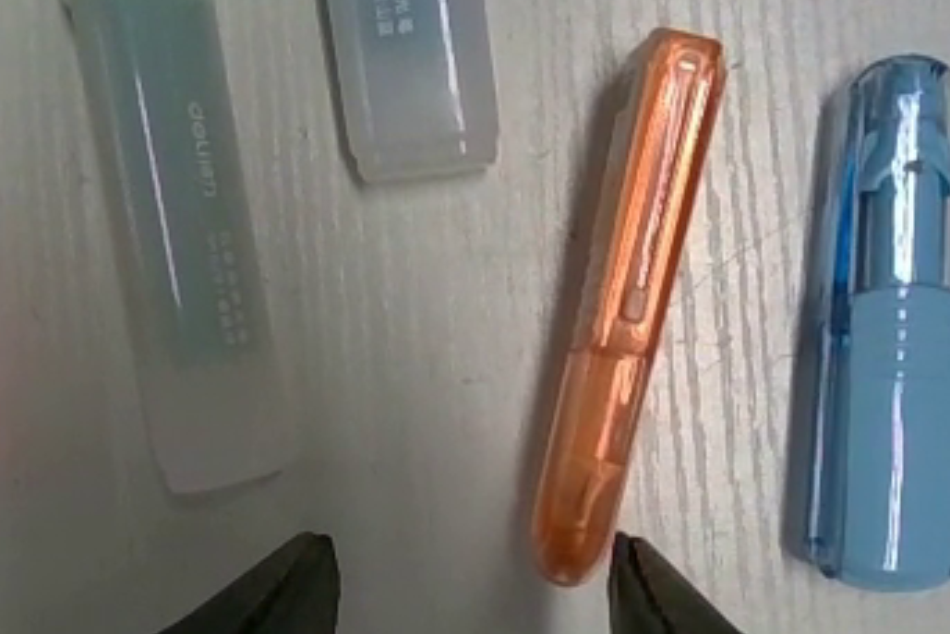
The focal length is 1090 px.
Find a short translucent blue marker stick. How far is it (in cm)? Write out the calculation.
Location: (893, 455)
Endpoints: (885, 588), (911, 57)
Apparent span = √((911 - 885)² + (588 - 57)²) = 532 px
Actual span ≈ 8.4 cm
Depth = focal length · actual span / apparent span = 1090 · 8.4 / 532 = 17.2 cm
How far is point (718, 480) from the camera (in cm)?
18.3
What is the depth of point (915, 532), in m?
0.171
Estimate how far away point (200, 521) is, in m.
0.178
